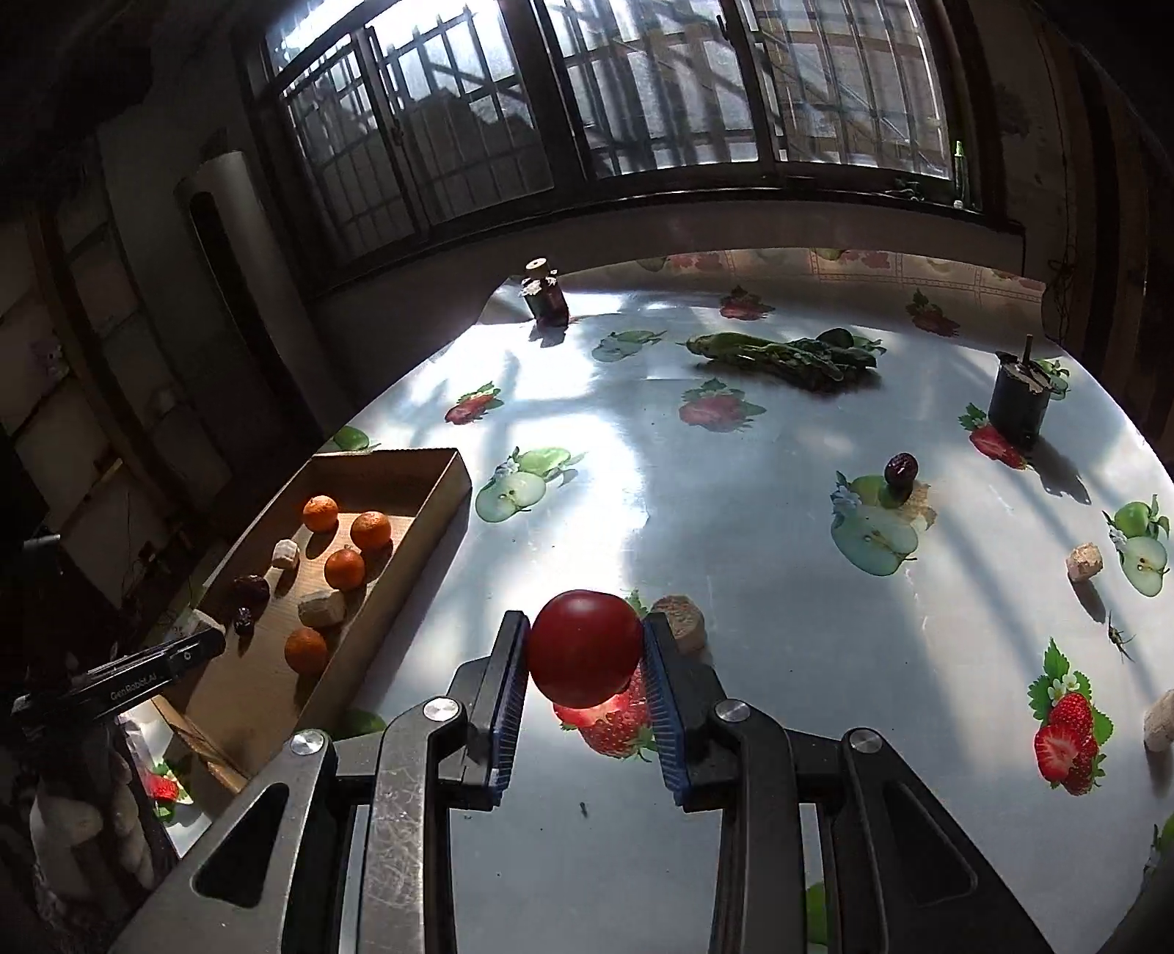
> If the beige round chunk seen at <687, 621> and the red tomato seen at <585, 643> swapped places, would the beige round chunk end up closer to the camera than it is now?
yes
> Would the red tomato seen at <585, 643> need a longer hook than the beige round chunk to pull it in to the camera?
no
